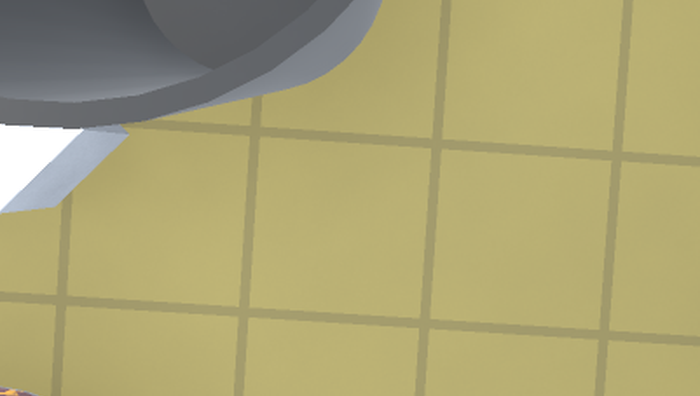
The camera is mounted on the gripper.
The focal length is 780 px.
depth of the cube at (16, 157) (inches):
6.7
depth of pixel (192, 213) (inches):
7.6
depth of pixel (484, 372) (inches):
7.4
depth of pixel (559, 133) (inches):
7.2
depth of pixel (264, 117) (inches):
7.5
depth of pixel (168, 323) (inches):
7.7
